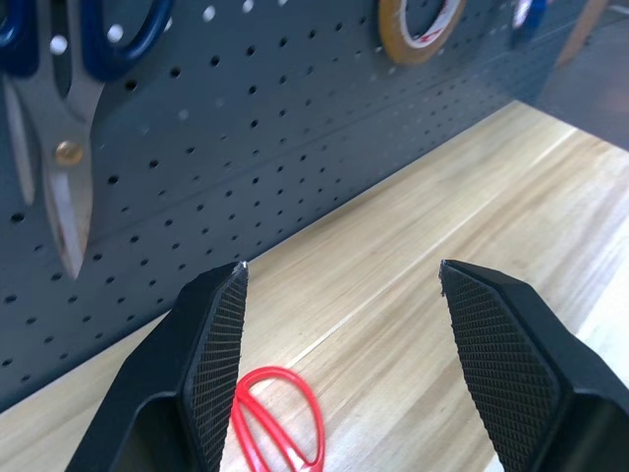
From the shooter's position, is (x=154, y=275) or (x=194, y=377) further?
(x=154, y=275)

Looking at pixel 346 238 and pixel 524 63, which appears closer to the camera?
pixel 346 238

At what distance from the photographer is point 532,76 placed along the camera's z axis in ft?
1.791

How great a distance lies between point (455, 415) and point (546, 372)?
0.242m

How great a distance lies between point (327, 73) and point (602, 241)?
1.089 ft

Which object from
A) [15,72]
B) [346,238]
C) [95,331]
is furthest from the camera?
[346,238]

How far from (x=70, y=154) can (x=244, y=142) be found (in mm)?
106

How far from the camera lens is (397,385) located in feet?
0.927

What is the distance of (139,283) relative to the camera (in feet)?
0.877

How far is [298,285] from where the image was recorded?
332 millimetres

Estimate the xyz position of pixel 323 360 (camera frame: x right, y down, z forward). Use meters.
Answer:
(0.007, 0.093, 0.292)

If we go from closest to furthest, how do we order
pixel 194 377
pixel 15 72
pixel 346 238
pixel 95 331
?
pixel 194 377 < pixel 15 72 < pixel 95 331 < pixel 346 238

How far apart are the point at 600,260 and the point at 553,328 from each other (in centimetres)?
38.3

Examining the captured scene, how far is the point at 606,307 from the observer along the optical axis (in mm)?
335

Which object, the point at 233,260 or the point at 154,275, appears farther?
the point at 233,260

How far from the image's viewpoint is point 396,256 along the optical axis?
36.0 centimetres

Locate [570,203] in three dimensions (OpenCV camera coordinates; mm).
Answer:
(284, -38, 426)

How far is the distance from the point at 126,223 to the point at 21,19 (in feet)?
0.401

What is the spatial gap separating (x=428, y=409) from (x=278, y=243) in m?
0.184

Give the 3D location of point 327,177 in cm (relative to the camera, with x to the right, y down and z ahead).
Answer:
(1.2, -5.3, 34.5)

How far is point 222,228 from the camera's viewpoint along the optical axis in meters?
0.289

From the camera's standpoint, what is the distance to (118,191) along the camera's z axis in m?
0.208

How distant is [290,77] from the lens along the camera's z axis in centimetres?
23.9
